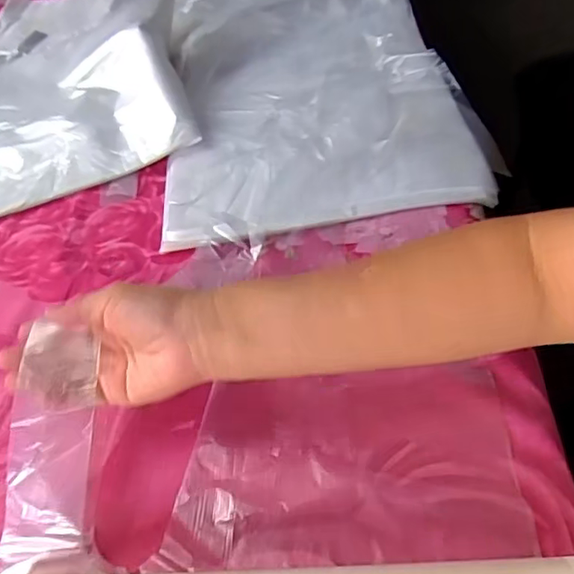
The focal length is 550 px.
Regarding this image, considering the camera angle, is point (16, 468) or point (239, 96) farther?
point (239, 96)

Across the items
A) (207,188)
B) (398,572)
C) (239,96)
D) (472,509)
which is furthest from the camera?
(239,96)

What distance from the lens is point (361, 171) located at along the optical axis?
0.504 meters

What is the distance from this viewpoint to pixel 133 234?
503mm

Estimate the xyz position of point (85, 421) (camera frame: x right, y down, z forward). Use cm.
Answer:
(-12.1, 8.1, 34.3)

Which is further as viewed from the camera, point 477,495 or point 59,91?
point 59,91

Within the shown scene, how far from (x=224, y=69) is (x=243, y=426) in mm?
455

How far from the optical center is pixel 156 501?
347 mm

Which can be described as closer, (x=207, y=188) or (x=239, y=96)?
(x=207, y=188)

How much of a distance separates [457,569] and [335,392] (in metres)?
0.128

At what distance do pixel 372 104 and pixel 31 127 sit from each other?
370 millimetres

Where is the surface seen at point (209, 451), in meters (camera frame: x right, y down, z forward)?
(-0.049, 0.105, 0.361)

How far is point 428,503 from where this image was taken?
1.054ft

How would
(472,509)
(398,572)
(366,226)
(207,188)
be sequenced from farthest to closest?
(207,188) > (366,226) > (472,509) > (398,572)

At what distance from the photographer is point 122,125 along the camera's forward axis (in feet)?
1.911

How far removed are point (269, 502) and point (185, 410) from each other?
87 mm

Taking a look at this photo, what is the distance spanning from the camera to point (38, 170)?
0.559m

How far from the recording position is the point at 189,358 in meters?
0.324

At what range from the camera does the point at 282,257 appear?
0.461 meters

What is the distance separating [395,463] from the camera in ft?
1.113

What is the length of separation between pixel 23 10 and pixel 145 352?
74.1 centimetres

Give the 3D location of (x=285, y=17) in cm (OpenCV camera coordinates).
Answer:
(-0.2, -34.3, 68.0)

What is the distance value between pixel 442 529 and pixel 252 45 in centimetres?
58.4
